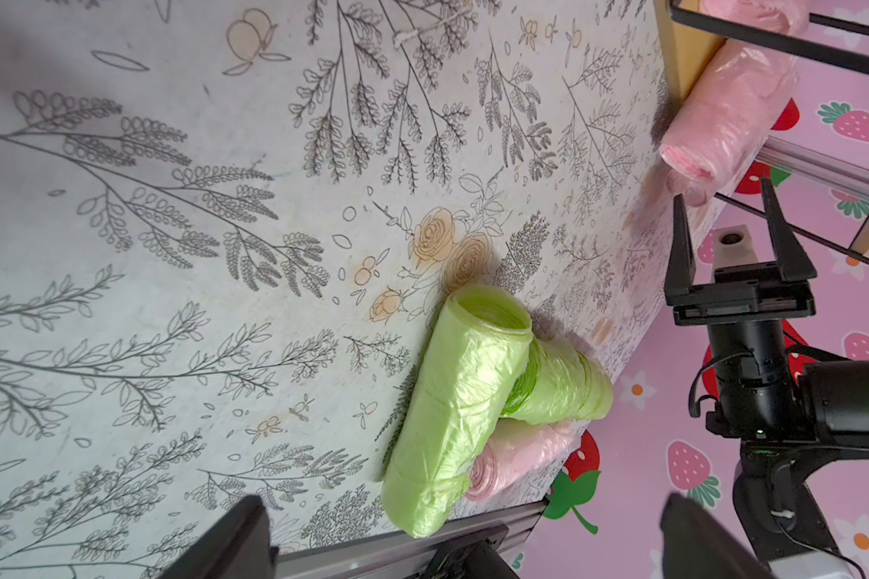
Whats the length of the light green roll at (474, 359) I'd guess 142 millimetres.
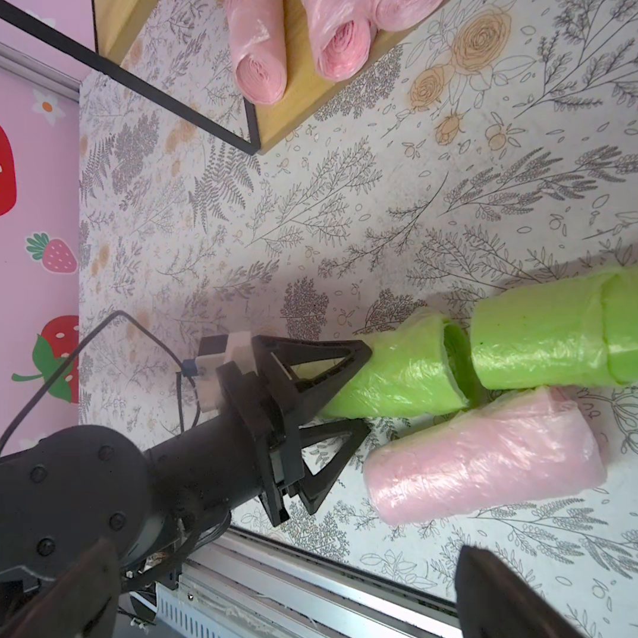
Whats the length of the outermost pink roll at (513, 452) I'd guess 135 millimetres.
